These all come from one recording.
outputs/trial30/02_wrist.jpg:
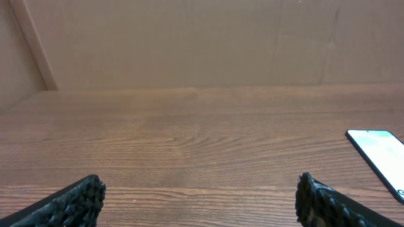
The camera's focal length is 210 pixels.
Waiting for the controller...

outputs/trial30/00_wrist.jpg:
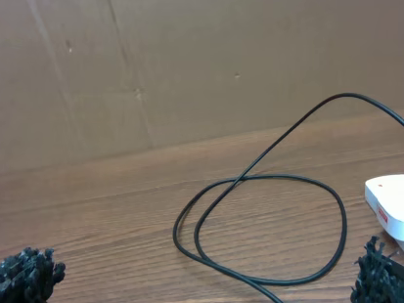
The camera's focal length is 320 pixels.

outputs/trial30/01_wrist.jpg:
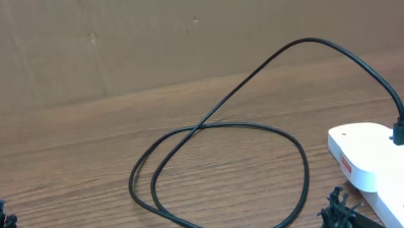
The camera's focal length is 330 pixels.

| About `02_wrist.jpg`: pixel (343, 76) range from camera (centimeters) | 60 |
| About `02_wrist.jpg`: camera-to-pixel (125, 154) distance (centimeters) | 37 |
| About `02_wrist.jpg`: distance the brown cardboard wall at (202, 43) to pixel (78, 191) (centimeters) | 54 |
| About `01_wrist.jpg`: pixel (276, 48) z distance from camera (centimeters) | 62 |
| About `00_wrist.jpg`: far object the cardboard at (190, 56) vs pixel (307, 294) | cardboard at (190, 56) |
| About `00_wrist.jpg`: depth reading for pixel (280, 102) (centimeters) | 60 |
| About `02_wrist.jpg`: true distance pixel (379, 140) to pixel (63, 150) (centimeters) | 58 |
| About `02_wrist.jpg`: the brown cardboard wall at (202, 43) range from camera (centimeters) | 57 |
